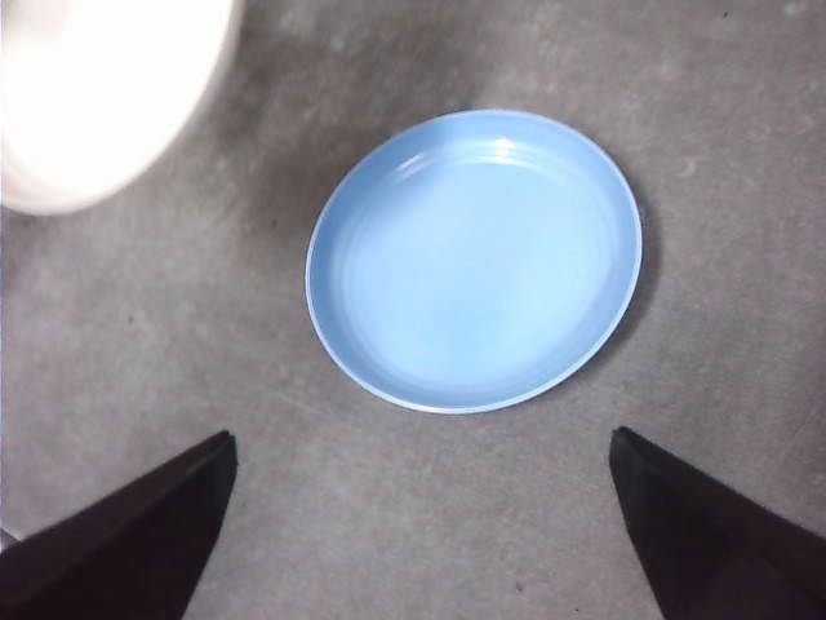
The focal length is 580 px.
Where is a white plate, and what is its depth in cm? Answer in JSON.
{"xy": [105, 89], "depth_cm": 30.6}
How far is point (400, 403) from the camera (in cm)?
32.0
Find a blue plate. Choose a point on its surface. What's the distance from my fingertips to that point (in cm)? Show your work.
Where the fingertips would meet: at (427, 448), depth ≈ 12.3 cm
Blue plate: at (475, 258), depth ≈ 36.2 cm
Forward = object depth - fingertip depth = 36.2 - 12.3 = 23.9 cm
Right of the fingertips ≈ 3.2 cm
Down from the fingertips ≈ -6.0 cm
Straight-line distance = √(forward² + right² + down²) = √(23.9² + 3.2² + (-6.0)²) = 24.8 cm
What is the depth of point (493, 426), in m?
0.323
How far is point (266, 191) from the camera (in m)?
0.431
